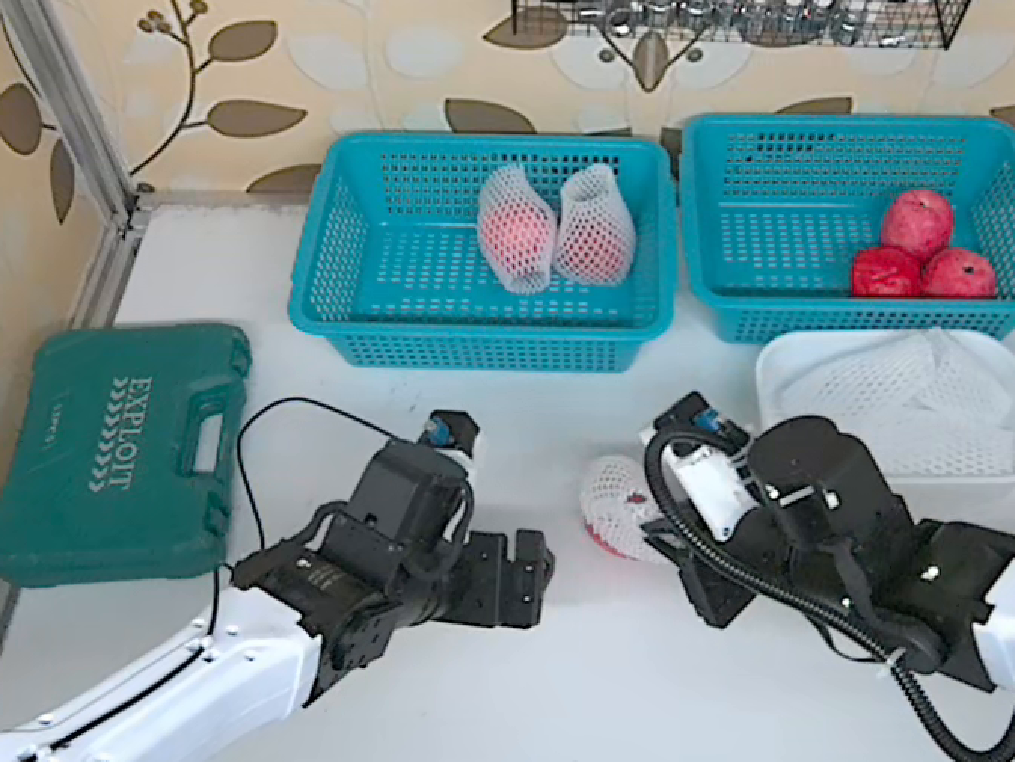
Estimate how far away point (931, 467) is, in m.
0.965
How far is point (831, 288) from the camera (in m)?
1.150
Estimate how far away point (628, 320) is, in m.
1.123
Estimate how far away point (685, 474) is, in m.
0.731
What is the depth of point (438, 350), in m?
1.039
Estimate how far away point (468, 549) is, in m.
0.776
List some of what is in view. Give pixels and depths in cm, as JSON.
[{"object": "green plastic tool case", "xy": [124, 460], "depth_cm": 96.5}]
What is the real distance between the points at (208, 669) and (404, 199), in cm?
71.1
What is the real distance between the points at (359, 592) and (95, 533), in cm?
43.0
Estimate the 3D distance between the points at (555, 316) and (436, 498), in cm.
47.0
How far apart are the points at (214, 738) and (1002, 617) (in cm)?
39.6
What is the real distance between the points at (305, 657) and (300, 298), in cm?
49.2
